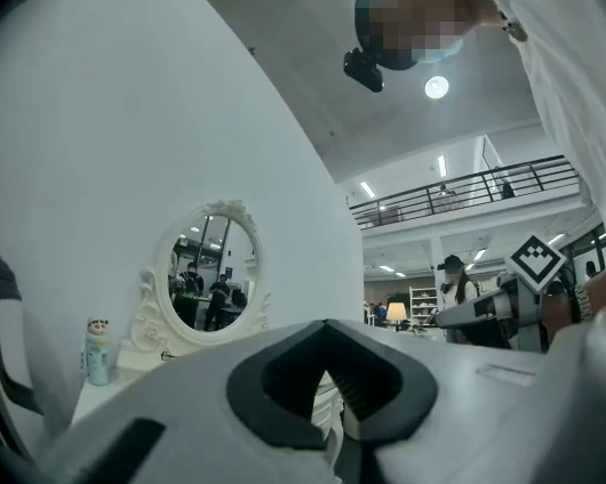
Input: In this picture, how far from the camera is the point at (440,248)?
Options: 2892 millimeters | 4866 millimeters | 8188 millimeters | 1719 millimeters
Output: 2892 millimeters
Input: Check if the point at (311,364) is closer to camera than the point at (264,128).
Options: No | Yes
Output: Yes
Input: At what distance from the camera does the point at (348,382) appear?
Options: 16 millimeters | 47 millimeters | 81 millimeters | 28 millimeters
Output: 81 millimeters
Input: From where this photo was taken, how far away is the point at (207,217)?
Options: 1962 millimeters | 3088 millimeters | 792 millimeters | 1247 millimeters
Output: 792 millimeters
Input: does the camera sit more than 510 millimeters from the point at (288,269)
Options: Yes | No
Output: Yes
Input: What's the distance from my viewpoint to the point at (226,359)?
Options: 67 millimeters | 45 millimeters
Output: 67 millimeters
